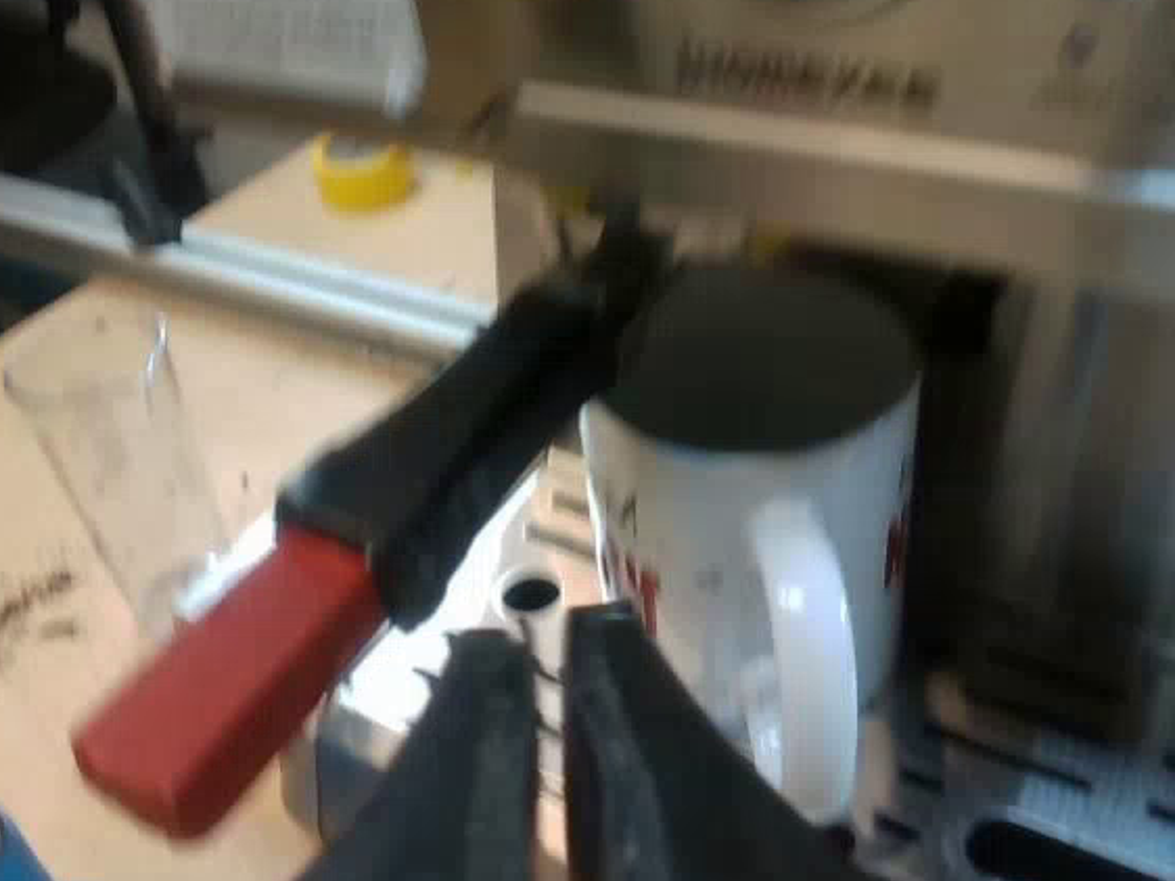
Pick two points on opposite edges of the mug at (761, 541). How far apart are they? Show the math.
True size ~ 7.7 cm
Edge pixels: (597, 528), (903, 554)
Apparent size = sqrt((903 - 597)**2 + (554 - 528)**2) = 307 px
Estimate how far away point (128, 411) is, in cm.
41.3
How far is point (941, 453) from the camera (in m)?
0.346
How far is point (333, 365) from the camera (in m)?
0.608
